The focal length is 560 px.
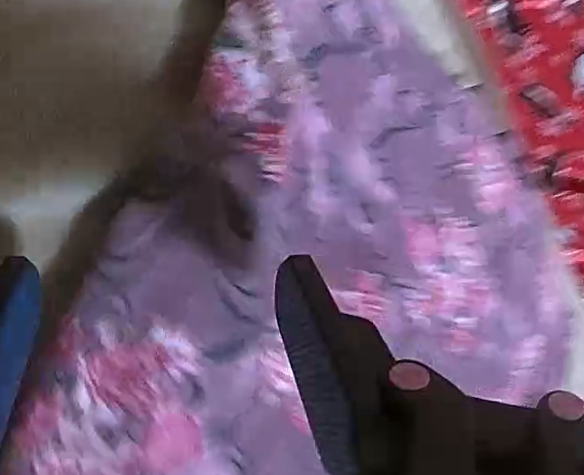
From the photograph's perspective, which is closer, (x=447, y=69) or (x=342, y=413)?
(x=342, y=413)

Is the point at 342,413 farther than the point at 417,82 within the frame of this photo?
No

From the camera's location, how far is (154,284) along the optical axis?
4.98 inches

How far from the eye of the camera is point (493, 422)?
8.6cm

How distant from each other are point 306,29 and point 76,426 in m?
0.125

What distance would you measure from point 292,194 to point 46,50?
3.13 inches

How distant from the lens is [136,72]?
130 millimetres

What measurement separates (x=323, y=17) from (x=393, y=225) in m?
0.080

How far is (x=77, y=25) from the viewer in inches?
4.58

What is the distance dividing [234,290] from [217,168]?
0.032m

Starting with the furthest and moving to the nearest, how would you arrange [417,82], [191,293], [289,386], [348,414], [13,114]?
[417,82] > [289,386] > [191,293] > [13,114] > [348,414]

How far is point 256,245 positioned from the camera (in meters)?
0.151

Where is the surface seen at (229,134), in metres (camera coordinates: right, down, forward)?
(-0.016, -0.026, 0.142)

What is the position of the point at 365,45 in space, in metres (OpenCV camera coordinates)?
(0.027, -0.064, 0.185)

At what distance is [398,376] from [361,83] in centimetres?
12.1

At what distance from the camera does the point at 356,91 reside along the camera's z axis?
182mm

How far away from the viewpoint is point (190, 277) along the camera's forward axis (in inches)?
5.29

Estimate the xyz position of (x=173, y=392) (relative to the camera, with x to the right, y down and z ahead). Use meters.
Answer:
(-0.027, 0.039, 0.132)

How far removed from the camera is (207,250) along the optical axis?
0.138m

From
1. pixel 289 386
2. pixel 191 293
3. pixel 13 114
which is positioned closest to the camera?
pixel 13 114

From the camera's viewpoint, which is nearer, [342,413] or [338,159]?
[342,413]

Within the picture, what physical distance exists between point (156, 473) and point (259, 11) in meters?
0.124

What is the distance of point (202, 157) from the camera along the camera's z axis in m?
0.138
